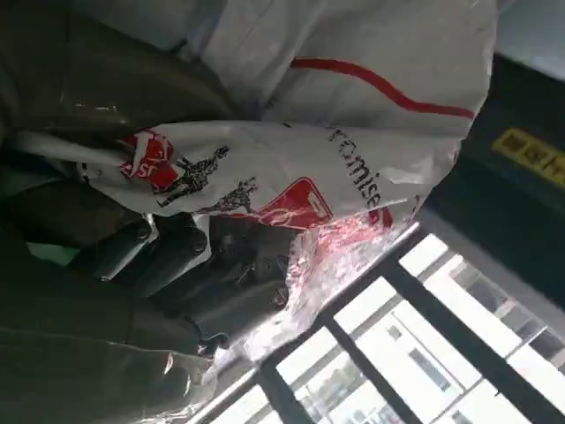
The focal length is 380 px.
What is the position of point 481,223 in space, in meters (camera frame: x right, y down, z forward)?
(0.137, 0.008, 0.274)

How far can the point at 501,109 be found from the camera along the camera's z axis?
1.010 feet

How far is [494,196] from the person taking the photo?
27.9 centimetres

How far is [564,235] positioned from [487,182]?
0.188ft

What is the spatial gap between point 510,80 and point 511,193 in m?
0.103

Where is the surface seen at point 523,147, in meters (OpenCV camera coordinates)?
(0.174, -0.046, 0.287)

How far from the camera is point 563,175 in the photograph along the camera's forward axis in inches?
10.63

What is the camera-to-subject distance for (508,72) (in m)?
0.320

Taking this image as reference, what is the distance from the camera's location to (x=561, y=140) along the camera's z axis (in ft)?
0.923

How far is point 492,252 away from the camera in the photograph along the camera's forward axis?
0.865ft

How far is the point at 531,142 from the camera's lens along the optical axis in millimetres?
288

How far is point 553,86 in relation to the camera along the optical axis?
30.2 centimetres

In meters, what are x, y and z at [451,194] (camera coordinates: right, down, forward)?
(0.124, -0.013, 0.290)

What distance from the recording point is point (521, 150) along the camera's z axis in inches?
11.32
